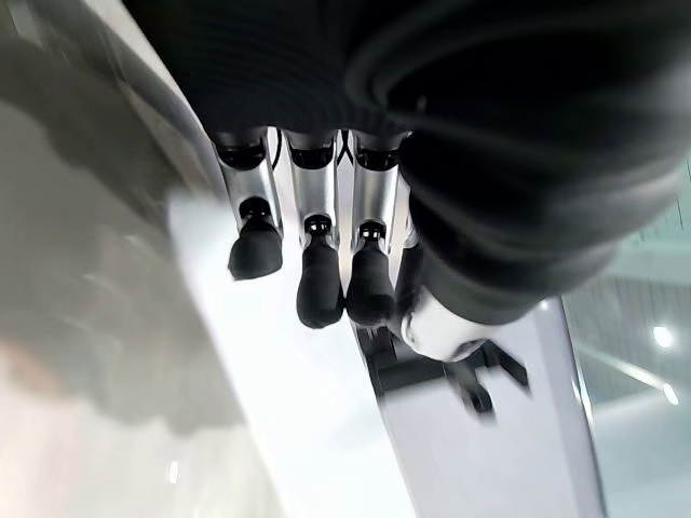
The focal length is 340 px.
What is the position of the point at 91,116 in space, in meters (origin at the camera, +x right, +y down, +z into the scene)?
(-0.104, -0.065, 0.134)

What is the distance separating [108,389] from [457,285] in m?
0.174

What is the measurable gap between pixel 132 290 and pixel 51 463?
77 mm

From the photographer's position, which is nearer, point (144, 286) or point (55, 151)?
point (55, 151)

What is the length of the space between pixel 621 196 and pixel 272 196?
0.333 ft

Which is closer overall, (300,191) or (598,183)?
(598,183)

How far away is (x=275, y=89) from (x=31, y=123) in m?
0.118

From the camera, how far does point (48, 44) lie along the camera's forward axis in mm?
117

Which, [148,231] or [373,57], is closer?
[373,57]

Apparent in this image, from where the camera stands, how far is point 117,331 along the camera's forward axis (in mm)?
162

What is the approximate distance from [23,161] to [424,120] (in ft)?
0.464

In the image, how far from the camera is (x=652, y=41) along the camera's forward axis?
3.5 cm

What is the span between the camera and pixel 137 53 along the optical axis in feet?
0.470

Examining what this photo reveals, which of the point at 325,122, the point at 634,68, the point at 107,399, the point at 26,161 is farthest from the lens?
the point at 107,399

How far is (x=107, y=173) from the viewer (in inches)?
5.69

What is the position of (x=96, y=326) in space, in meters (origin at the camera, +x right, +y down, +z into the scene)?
(-0.115, 0.021, 0.152)

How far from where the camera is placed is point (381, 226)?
133mm

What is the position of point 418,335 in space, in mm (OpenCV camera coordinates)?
(22, 19, 113)

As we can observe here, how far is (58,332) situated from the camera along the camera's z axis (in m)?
0.137

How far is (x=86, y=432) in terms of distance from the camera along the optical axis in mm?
154

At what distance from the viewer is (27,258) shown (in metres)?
0.121

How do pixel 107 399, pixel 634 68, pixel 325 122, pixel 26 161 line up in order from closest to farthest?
pixel 634 68
pixel 325 122
pixel 26 161
pixel 107 399

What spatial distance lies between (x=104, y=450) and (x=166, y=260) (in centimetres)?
9.7
